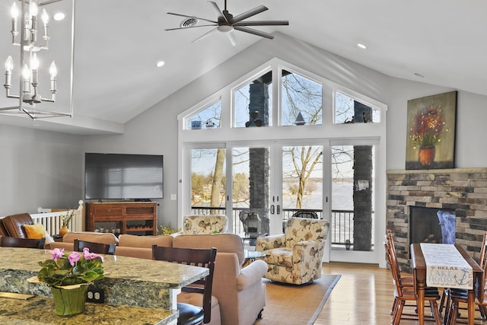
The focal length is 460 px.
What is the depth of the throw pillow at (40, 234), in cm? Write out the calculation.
Edge pixels: (24, 229), (53, 238)
Actual size ≈ 37.4 cm
Size in the image = sqrt((53 - 24)^2 + (238 - 229)^2) = 30 px
Depth = focal length * actual size / size in the image = 460 * 37.4 / 30 = 573.5 cm
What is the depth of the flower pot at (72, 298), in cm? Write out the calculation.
Edge pixels: (51, 288), (87, 288)
Actual size ≈ 15.8 cm
Size in the image = 87 - 51 = 36 px
Depth = focal length * actual size / size in the image = 460 * 15.8 / 36 = 201.9 cm
